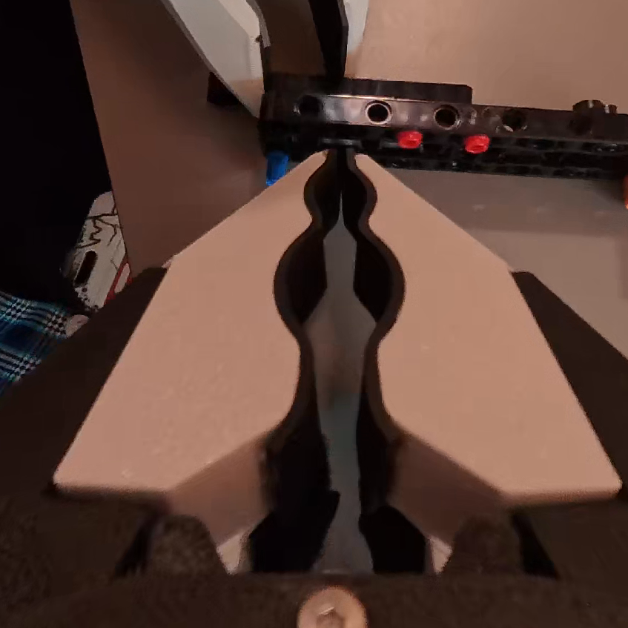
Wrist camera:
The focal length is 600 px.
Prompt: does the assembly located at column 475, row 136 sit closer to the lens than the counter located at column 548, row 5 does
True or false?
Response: true

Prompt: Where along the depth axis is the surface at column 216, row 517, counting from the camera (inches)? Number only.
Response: 2.9

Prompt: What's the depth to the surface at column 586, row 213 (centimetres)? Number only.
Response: 15.6

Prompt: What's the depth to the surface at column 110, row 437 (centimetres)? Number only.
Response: 7.3

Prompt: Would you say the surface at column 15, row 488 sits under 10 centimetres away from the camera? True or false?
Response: true

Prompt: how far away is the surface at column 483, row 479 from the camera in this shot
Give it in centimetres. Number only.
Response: 6.8

